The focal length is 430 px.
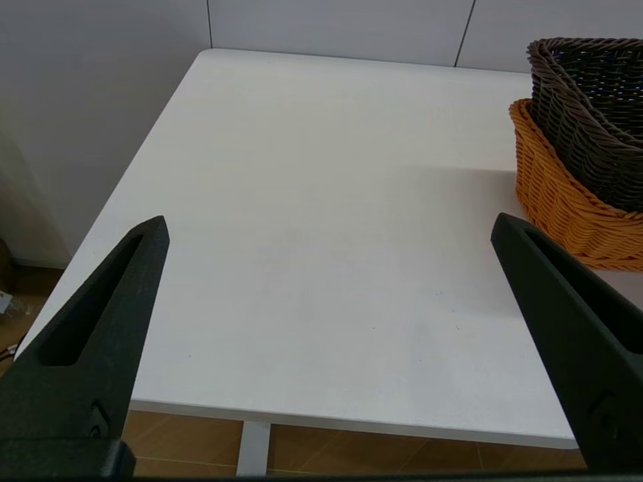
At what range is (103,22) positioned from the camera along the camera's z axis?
0.694 meters

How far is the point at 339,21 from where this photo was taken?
67.6cm

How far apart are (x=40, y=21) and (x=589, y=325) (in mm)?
890

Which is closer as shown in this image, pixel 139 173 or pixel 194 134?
pixel 139 173

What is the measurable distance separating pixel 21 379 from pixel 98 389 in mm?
12

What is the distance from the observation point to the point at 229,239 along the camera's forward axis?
394 millimetres

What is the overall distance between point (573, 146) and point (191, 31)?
599mm

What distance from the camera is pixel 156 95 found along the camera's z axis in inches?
30.82

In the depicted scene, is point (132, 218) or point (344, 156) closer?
point (132, 218)

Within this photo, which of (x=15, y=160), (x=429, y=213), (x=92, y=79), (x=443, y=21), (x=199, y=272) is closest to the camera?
(x=199, y=272)

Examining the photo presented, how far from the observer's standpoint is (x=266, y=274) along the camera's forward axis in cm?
36.9

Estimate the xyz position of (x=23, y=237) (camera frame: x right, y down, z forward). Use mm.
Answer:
(-794, -8, 1114)

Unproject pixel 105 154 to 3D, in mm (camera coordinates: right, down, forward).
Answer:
(-452, -182, 886)

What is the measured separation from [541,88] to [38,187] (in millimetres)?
1028

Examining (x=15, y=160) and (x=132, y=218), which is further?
(x=15, y=160)

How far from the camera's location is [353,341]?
0.329m

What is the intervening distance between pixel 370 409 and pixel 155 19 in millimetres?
685

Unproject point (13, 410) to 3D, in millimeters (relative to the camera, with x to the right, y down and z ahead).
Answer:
(-46, 25, 61)

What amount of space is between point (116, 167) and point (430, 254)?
2.492ft

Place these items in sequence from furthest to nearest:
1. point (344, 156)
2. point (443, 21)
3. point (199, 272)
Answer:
point (443, 21) > point (344, 156) > point (199, 272)

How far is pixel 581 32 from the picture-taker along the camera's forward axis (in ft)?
2.241

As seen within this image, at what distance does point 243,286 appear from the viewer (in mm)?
357

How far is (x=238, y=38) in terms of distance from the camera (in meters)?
0.699
